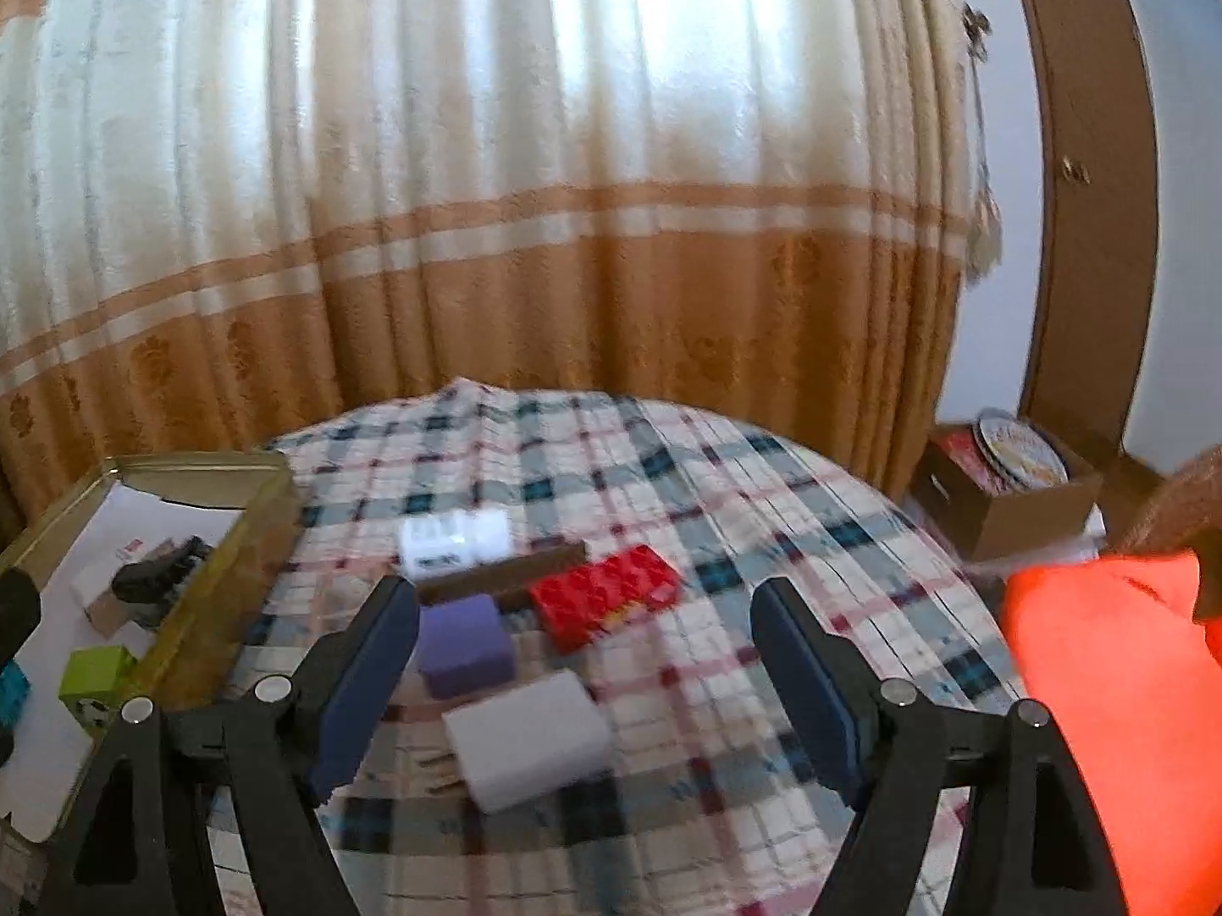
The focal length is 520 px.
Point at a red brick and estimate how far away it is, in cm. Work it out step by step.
Pixel: (606, 592)
Opposite edges: (541, 623), (669, 564)
Size in the image = √((669 - 541)² + (623 - 564)²) = 141 px
Physical size ≈ 6.4 cm
Distance = focal length × physical size / size in the image = 520 × 6.4 / 141 = 23.6 cm
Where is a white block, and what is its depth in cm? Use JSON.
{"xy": [524, 737], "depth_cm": 15.4}
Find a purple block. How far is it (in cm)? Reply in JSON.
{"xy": [464, 645], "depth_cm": 19.9}
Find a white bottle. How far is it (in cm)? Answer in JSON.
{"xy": [453, 538], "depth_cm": 24.8}
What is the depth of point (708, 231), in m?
0.63
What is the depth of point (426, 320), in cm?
58.6
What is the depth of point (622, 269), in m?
0.59
